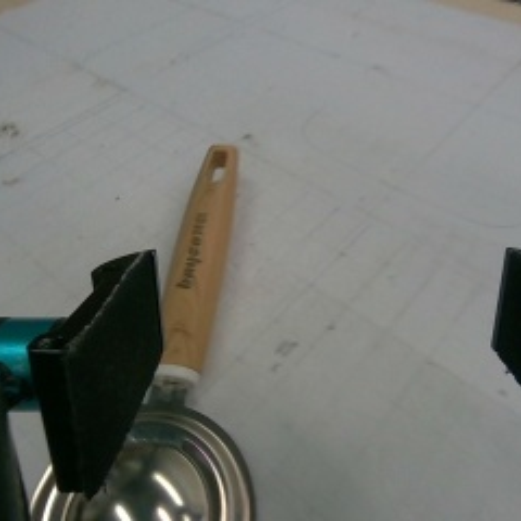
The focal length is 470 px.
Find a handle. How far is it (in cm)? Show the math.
Pixel: (200, 246)
Edges: (172, 260), (221, 269)
Span in pixels = √((221 - 172)² + (269 - 260)²) = 50 px
Real span ≈ 2.1 cm
Distance from the camera = focal length × real span / span in pixels = 470 × 2.1 / 50 = 19.7 cm
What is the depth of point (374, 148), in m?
0.274
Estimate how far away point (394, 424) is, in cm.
16.9
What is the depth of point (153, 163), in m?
0.271
